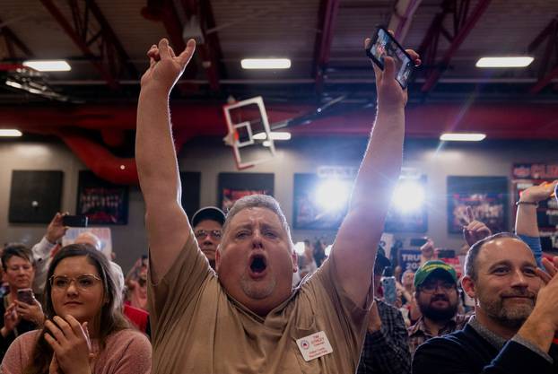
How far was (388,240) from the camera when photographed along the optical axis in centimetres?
472

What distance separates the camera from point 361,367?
2.44 metres

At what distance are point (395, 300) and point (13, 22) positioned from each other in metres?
6.52

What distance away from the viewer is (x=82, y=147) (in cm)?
855

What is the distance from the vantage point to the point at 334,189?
344 inches

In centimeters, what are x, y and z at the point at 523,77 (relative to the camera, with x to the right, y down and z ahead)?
(397, -178, 811)

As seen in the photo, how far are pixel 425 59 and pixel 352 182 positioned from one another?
8.09 feet

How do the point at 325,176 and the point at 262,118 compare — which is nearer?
the point at 262,118

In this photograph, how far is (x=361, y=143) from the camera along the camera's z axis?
350 inches

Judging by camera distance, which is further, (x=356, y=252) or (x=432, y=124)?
(x=432, y=124)

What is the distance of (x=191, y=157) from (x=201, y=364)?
798cm

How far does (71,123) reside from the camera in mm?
8305

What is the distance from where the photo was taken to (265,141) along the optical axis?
7605 millimetres

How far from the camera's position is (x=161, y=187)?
1.46 metres

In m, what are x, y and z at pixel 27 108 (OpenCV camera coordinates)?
(-4.20, -1.30, 8.34)

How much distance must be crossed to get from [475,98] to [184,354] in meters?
7.52

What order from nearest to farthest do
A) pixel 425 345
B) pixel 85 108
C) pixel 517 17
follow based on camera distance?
1. pixel 425 345
2. pixel 517 17
3. pixel 85 108

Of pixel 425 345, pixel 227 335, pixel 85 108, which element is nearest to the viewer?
pixel 227 335

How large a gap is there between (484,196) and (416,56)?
302 inches

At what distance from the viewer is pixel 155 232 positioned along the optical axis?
1433 mm

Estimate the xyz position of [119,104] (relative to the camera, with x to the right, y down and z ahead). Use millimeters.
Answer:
(-2573, -1334, 8070)

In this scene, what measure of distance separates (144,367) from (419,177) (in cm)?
749

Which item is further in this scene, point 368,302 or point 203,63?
point 203,63
